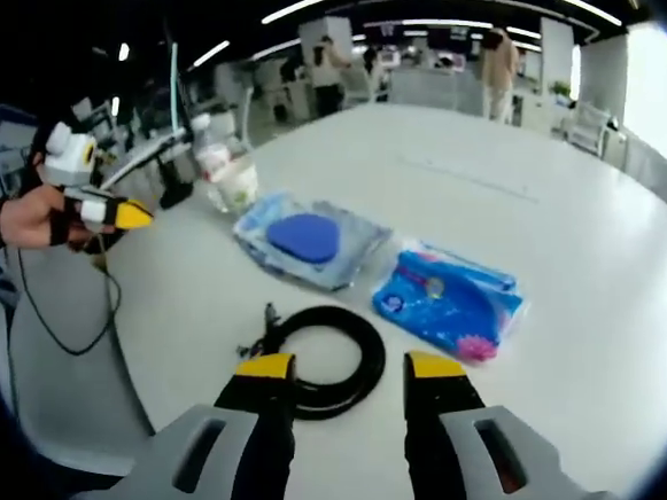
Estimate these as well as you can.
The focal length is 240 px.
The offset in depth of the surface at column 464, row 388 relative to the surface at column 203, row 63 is -118 in.
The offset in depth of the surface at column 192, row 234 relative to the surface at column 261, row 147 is -11 in.
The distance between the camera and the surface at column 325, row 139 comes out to 24 in.
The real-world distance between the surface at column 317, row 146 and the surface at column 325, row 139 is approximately 2 in.
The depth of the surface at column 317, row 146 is 23 in.
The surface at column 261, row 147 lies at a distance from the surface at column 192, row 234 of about 16 in.
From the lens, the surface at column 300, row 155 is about 22 in away.
